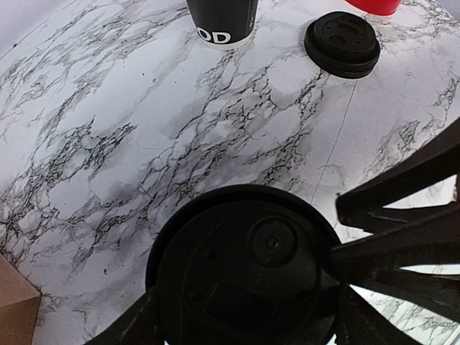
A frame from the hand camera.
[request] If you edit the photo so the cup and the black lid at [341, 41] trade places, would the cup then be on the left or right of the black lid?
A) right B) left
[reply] A)
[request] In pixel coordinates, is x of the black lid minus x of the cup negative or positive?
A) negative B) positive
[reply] B)
